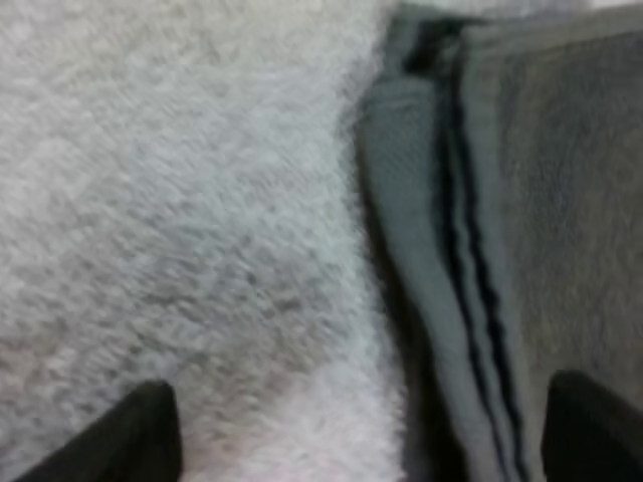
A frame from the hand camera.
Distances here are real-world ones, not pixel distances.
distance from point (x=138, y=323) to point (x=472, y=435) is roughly 97 millimeters
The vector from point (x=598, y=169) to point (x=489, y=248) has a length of 53 millimeters.
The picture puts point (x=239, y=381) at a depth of 121 millimeters.
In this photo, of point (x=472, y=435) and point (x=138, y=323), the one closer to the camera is point (x=138, y=323).
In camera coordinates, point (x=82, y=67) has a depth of 95 millimeters.
